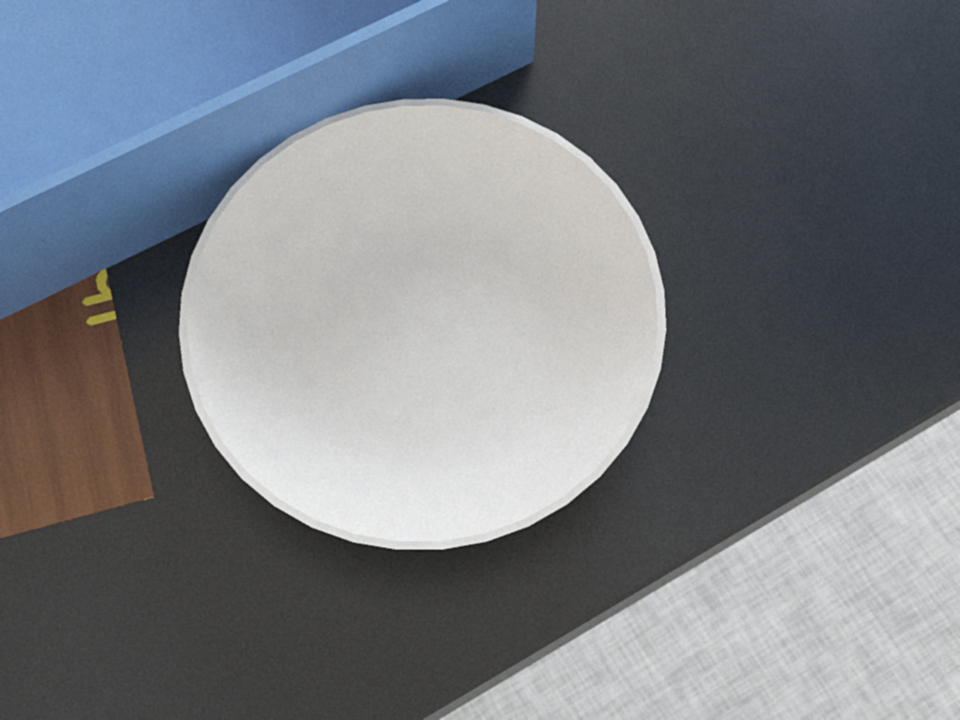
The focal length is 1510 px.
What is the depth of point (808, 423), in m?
0.60
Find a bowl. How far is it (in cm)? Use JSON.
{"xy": [422, 324], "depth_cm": 60.9}
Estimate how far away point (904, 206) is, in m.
0.63
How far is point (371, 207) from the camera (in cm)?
62.1
